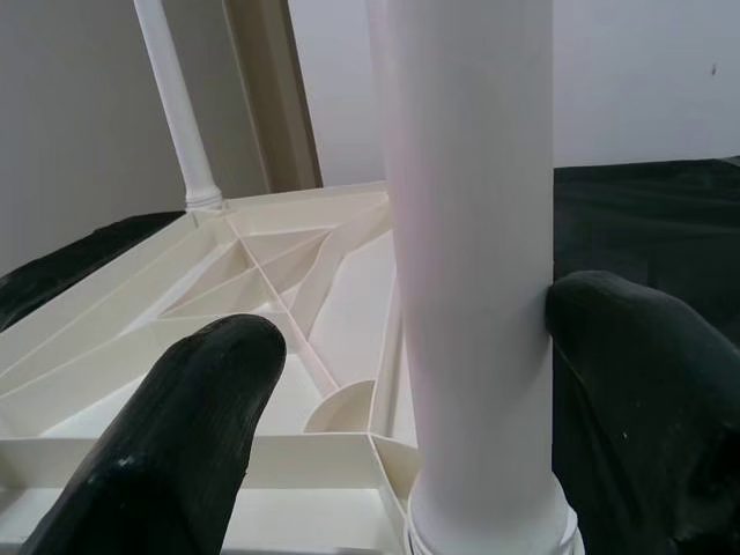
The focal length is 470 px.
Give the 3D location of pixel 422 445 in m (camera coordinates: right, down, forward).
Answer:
(0.012, 0.042, 0.113)

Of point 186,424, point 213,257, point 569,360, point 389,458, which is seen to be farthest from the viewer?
point 213,257

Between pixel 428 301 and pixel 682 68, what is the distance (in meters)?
0.609

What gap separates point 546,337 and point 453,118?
0.049 metres

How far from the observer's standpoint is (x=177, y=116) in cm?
52.0

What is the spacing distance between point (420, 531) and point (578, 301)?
0.071m

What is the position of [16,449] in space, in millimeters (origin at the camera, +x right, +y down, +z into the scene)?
(-161, 80, 213)

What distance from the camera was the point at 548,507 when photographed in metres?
0.107

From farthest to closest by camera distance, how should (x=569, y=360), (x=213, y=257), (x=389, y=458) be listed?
(x=213, y=257) → (x=389, y=458) → (x=569, y=360)

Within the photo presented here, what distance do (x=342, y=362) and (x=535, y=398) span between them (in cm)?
18.1

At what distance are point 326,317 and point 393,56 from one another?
25.9 cm

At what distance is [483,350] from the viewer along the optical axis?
0.093 metres

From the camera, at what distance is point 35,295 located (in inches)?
17.60

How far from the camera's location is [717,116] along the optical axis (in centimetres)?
53.8

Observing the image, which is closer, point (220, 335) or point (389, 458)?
point (220, 335)

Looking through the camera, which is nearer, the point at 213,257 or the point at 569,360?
the point at 569,360

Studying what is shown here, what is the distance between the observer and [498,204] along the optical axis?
0.277 ft

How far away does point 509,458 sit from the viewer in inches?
3.95

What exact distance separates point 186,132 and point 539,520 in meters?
0.534

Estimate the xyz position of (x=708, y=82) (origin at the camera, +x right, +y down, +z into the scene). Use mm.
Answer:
(382, -215, 531)

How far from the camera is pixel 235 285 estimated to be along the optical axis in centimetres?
35.3

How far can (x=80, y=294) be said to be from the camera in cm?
36.0

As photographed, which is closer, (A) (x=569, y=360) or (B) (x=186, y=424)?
(B) (x=186, y=424)
